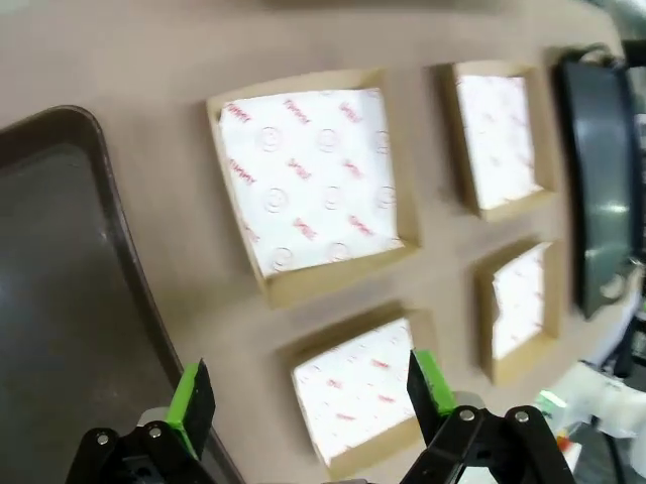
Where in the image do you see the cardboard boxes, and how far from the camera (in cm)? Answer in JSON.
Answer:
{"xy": [314, 182], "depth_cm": 27.3}

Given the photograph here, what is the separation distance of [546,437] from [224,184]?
0.235 metres

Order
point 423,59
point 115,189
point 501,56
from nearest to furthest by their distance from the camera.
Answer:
point 115,189
point 423,59
point 501,56

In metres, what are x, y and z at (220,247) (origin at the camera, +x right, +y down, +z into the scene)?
(-0.069, -0.001, 0.256)

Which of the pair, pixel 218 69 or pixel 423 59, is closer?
pixel 218 69

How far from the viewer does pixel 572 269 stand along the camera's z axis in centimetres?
43.7

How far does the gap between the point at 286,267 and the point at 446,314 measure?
17.7 centimetres

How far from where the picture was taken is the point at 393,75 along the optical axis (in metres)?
0.284

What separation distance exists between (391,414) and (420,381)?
0.842ft

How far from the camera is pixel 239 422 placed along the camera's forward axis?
0.284m

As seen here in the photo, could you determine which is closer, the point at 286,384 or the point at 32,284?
the point at 32,284

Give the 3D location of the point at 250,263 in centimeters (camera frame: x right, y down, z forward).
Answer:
(-4.8, 1.0, 26.5)

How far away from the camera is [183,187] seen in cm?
23.9

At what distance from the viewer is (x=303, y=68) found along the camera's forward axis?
25.6cm

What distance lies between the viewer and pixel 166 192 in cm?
23.5

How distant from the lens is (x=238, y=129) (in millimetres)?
243

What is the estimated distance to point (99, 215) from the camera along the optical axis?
0.217m

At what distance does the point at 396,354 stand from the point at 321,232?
5.48 inches
